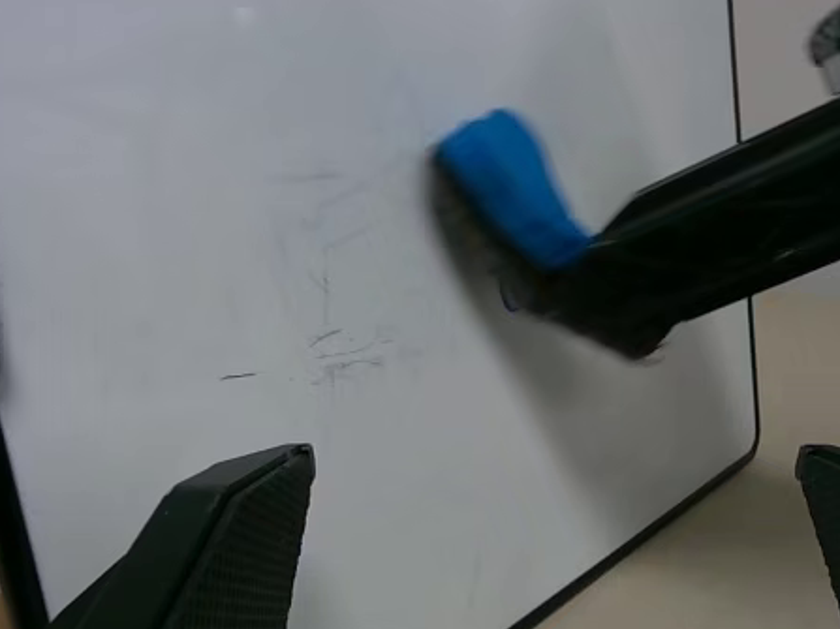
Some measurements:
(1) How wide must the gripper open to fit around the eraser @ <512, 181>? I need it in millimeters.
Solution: 19
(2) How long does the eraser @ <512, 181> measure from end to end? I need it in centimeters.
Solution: 3.8
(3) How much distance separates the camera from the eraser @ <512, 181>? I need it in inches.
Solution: 6.3
